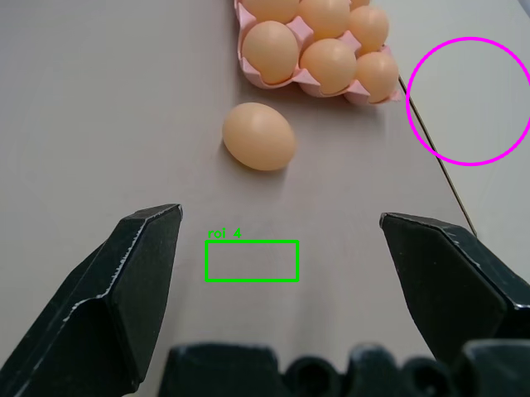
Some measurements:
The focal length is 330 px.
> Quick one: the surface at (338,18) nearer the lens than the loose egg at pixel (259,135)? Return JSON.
{"value": false}
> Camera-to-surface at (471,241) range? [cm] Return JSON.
{"value_cm": 6.9}
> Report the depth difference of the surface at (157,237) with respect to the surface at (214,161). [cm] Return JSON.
{"value_cm": -12.3}
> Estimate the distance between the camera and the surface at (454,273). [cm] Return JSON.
{"value_cm": 6.8}
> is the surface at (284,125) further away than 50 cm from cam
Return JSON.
{"value": false}
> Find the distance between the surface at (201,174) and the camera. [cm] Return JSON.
{"value_cm": 19.6}
